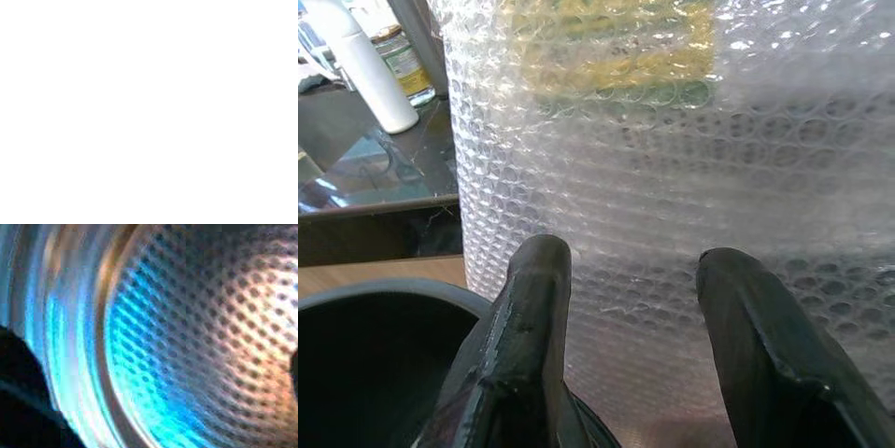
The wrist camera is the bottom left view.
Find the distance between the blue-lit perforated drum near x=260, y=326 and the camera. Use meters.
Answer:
0.424
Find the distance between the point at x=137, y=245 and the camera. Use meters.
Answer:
0.458
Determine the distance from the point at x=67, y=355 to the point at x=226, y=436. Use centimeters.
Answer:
18.0
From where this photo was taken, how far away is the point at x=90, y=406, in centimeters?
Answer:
46.6
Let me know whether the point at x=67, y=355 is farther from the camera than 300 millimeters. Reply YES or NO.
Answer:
YES
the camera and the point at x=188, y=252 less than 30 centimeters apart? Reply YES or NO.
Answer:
NO
